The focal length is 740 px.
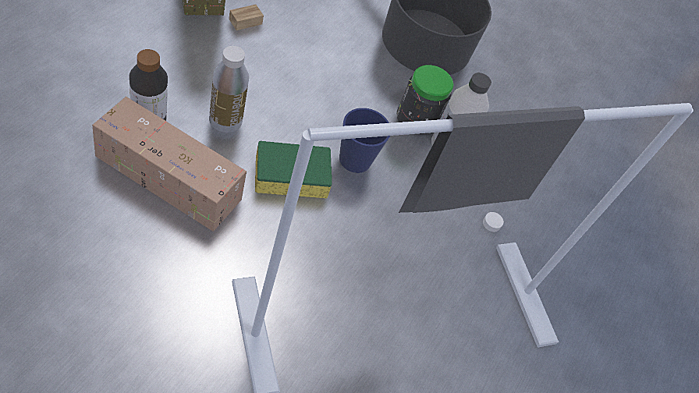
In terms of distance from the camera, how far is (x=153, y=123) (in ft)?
3.306

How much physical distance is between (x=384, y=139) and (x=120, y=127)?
14.57 inches

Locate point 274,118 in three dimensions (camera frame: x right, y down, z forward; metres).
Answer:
(-0.116, -0.120, 1.150)

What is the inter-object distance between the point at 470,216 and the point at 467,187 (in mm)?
394

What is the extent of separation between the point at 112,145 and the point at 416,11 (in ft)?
2.080

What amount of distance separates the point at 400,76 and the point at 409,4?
0.552ft

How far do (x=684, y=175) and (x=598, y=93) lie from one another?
20.9 centimetres

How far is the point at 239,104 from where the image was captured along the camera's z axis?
1073mm

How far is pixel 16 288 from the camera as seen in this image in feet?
2.981

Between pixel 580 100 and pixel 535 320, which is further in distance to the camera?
pixel 580 100

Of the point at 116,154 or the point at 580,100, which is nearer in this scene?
the point at 116,154

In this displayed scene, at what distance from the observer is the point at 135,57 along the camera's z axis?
1.161 metres

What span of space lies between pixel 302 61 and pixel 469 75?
0.296 m

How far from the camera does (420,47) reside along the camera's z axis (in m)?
1.234

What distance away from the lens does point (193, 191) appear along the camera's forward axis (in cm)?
96.8

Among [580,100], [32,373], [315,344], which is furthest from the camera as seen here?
[580,100]

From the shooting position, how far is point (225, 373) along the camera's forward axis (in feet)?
2.970

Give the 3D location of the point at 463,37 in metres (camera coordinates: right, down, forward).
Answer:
(0.185, -0.259, 1.213)

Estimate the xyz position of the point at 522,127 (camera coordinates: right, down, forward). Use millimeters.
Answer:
(157, -63, 677)

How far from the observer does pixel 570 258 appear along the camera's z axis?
1120mm

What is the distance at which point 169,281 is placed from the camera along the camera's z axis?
0.958 meters

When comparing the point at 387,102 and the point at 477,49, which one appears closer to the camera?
the point at 387,102

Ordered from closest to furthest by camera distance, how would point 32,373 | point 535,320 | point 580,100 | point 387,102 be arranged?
point 32,373
point 535,320
point 387,102
point 580,100
